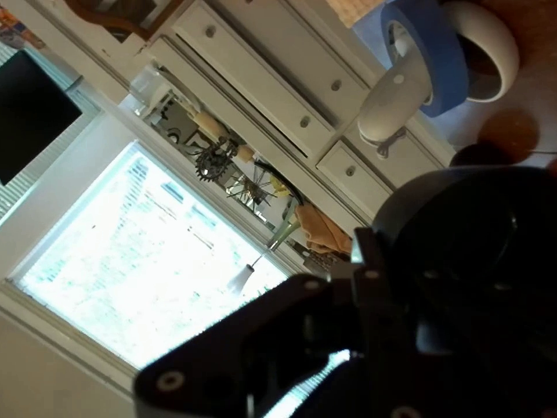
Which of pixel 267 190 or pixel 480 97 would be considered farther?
pixel 267 190

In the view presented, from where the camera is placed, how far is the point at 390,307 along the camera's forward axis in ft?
0.333

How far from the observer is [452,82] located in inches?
13.18

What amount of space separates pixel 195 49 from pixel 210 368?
148.5 centimetres

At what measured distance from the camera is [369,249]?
0.479ft

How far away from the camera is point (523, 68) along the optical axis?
34.5cm

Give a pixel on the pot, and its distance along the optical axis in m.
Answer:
(497, 231), 0.177 m

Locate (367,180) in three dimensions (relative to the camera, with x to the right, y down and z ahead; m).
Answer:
(0.340, -0.109, 1.607)

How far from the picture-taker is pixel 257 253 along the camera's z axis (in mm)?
2020

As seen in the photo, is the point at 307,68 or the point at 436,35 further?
the point at 307,68

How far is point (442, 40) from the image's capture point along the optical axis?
31.8 cm

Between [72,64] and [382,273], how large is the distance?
5.140 ft

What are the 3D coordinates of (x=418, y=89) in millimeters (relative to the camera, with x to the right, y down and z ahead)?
(116, -98, 347)

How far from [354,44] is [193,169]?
2.774ft

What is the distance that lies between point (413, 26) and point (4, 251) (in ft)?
6.412

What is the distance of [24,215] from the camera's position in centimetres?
180.5

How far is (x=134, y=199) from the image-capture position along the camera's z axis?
1899mm

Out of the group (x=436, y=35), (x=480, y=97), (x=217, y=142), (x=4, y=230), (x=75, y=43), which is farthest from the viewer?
(x=4, y=230)
